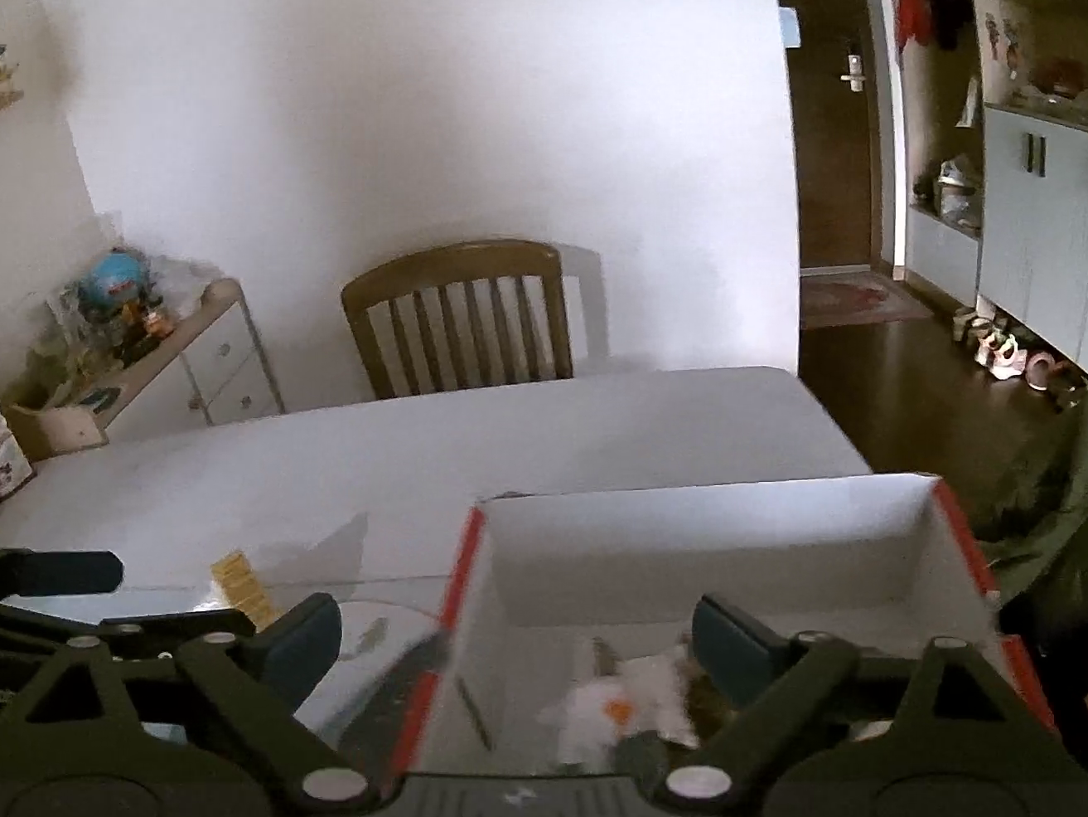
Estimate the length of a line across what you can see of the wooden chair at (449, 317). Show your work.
Actual size ≈ 42.8 cm
Endpoints: (349, 329), (565, 305)
Size in pixels = √((565 − 349)² + (329 − 305)²) = 217 px
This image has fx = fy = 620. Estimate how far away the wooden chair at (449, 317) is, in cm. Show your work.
Depth = focal length × actual size ÷ size in pixels = 620 × 42.8 ÷ 217 = 122.3 cm
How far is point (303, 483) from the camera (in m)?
0.598
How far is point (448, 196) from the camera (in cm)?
117.6
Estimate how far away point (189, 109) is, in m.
1.046
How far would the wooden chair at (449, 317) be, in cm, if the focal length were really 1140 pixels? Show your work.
Depth = focal length × actual size ÷ size in pixels = 1140 × 42.8 ÷ 217 = 224.8 cm
